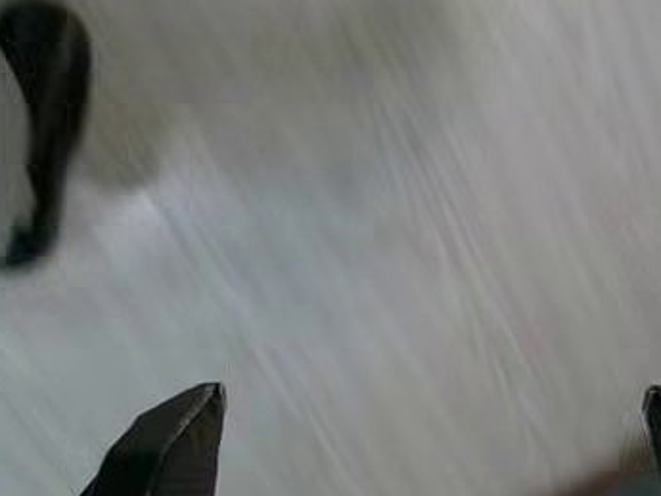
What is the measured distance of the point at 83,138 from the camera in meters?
0.541

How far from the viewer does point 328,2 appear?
544 mm

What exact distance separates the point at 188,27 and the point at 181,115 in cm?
5.8

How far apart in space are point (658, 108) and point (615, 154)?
0.048 m

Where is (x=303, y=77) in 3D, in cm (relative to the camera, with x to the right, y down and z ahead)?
(-1.8, -11.8, 55.4)

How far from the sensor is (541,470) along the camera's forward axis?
2.183 ft

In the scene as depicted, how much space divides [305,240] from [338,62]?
129 mm

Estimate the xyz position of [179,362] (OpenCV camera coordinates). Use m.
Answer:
(-0.114, 0.087, 0.589)

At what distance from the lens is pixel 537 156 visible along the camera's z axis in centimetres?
59.3

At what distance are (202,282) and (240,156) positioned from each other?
96 mm

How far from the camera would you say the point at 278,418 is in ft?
2.010

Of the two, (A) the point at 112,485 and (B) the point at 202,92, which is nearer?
(A) the point at 112,485

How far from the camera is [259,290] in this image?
22.99 inches

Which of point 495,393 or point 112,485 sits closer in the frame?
point 112,485

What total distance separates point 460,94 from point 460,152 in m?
0.041

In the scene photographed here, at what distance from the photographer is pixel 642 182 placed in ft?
2.016

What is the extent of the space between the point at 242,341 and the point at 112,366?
97mm

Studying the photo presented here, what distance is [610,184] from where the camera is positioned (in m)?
0.610

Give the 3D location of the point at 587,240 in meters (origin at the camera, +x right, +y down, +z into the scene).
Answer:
(0.207, -0.006, 0.618)

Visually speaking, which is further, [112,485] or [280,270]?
[280,270]

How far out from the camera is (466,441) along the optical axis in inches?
25.45
